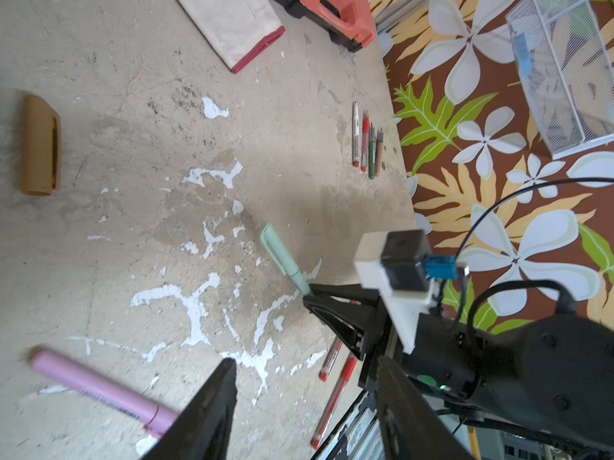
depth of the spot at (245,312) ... 0.258 m
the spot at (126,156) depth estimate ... 0.200 m
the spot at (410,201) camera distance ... 0.661 m
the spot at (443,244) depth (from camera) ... 0.704 m
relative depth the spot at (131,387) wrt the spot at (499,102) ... -0.405 m
